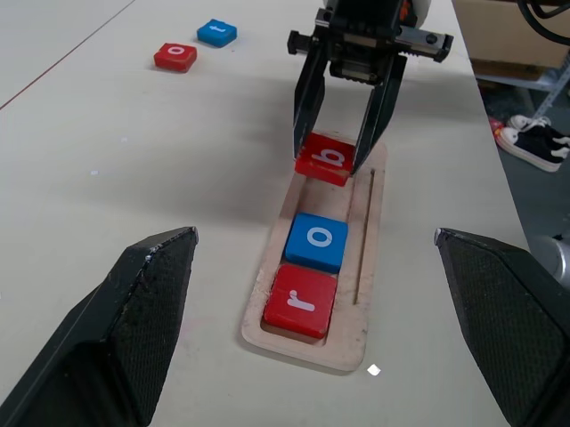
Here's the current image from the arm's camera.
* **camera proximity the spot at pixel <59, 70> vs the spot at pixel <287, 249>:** The spot at pixel <287, 249>.
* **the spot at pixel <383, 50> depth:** 7.9 inches.
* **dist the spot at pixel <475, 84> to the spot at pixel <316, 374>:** 13.0 inches.
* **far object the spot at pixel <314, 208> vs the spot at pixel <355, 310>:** The spot at pixel <314, 208>.
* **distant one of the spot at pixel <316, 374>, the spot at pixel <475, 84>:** The spot at pixel <475, 84>.
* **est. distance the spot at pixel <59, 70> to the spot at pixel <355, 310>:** 12.4 inches.
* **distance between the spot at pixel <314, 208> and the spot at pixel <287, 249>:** 1.5 inches.
